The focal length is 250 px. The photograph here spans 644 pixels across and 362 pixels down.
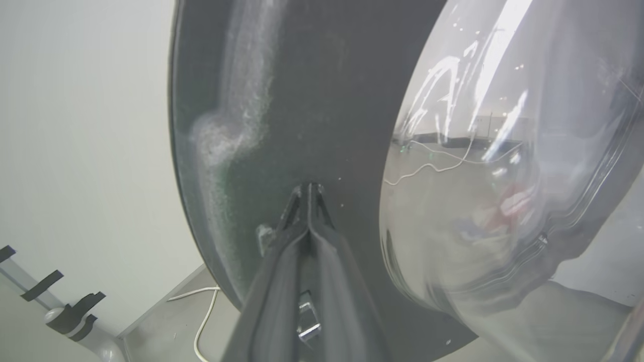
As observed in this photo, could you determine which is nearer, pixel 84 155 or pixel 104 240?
pixel 84 155

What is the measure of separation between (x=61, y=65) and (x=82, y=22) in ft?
0.28

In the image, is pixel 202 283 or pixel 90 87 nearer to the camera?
pixel 90 87

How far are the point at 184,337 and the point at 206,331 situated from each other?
0.06 meters

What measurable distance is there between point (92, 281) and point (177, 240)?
0.672ft

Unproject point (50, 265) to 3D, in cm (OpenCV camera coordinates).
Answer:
(-58.7, 19.8, 50.8)

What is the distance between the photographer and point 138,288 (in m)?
0.65

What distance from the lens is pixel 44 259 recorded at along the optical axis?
498mm

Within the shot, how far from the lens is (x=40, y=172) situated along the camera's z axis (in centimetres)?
45.1

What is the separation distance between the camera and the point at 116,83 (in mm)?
470

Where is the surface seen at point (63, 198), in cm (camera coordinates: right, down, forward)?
(-52.6, 5.0, 48.7)

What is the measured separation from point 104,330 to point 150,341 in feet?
0.40

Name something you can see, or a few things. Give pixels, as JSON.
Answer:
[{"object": "white cable", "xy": [204, 321]}]

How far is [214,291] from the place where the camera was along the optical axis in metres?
0.79

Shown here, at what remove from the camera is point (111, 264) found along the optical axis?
585 mm

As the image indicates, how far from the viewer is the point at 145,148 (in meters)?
0.54

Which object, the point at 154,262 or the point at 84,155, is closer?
the point at 84,155

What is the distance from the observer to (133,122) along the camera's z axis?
0.51 m
